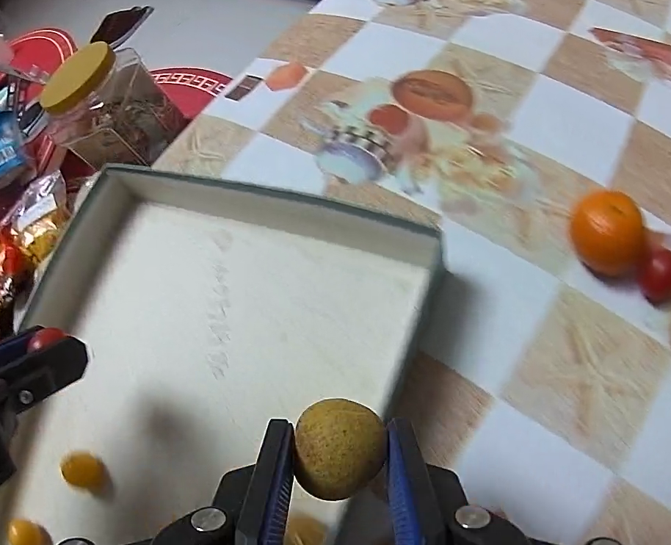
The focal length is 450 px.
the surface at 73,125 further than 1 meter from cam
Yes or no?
no

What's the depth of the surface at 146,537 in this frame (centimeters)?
18

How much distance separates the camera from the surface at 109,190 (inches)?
10

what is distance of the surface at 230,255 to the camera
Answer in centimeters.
24

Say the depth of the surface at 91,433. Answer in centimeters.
21

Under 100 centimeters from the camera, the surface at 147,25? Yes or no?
no

